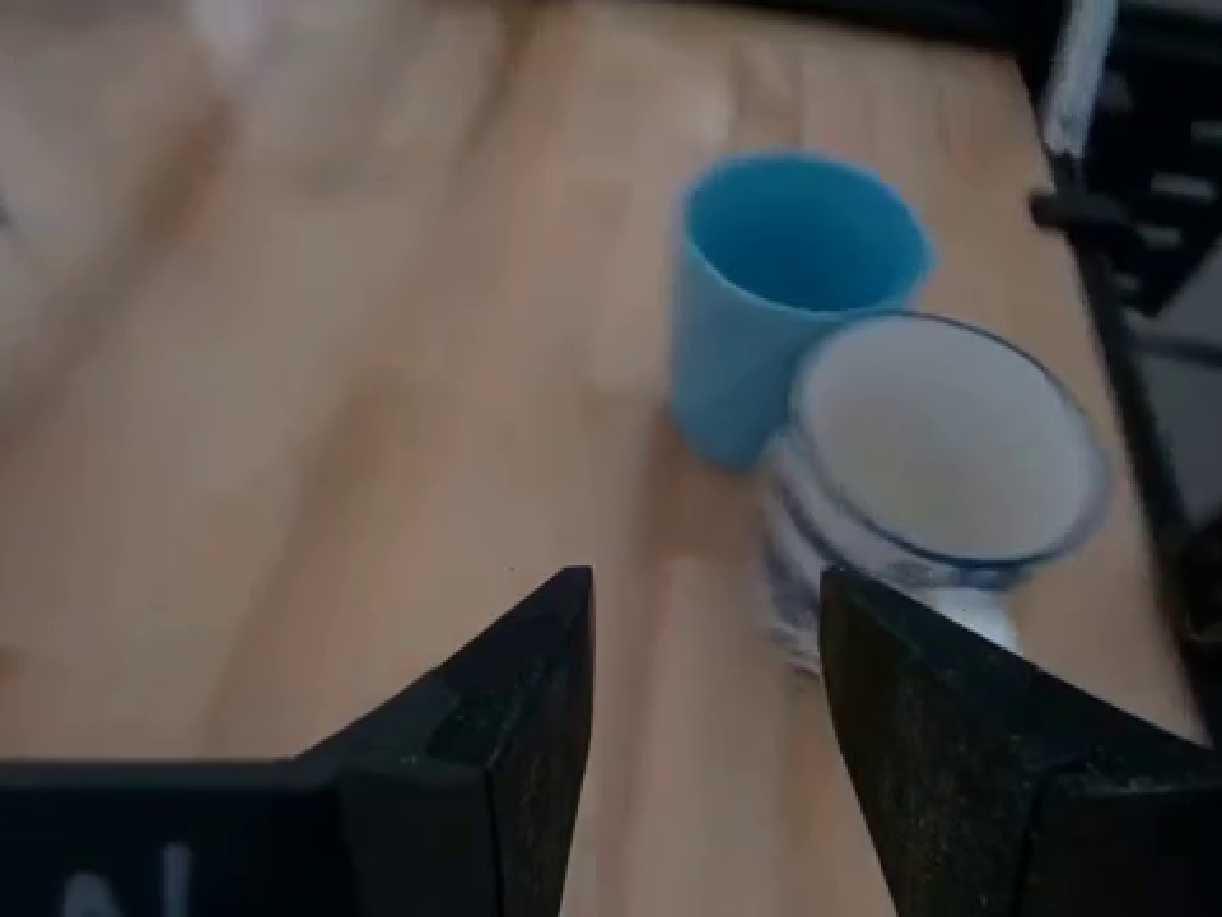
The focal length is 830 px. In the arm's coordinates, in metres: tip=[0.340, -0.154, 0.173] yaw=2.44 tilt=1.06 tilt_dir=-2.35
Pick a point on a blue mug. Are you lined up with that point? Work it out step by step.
Blue mug: pixel (803, 258)
Where the gripper would land if lowered vertically: (595, 915)
Gap right in the picture ≈ 0.067 m
Gap up in the picture ≈ 0.219 m
Picture right, in the arm's axes = (cos(yaw), sin(yaw)) = (cos(2.44), sin(2.44)) = (-0.764, 0.645)
Picture up, in the arm's axes = (-sin(yaw), cos(yaw)) = (-0.645, -0.764)
Move = gap right × picture right + gap up × picture up = 0.067 × (-0.764, 0.645) + 0.219 × (-0.645, -0.764) = (-0.192, -0.124) m
New position = tip + move = (0.340, -0.154) + (-0.192, -0.124) = (0.148, -0.278) m
Length of the move = √((-0.192)² + (-0.124)²) = 0.229 m
Lined up (within 0.02 m)? 0.229 ≥ 0.02, so no
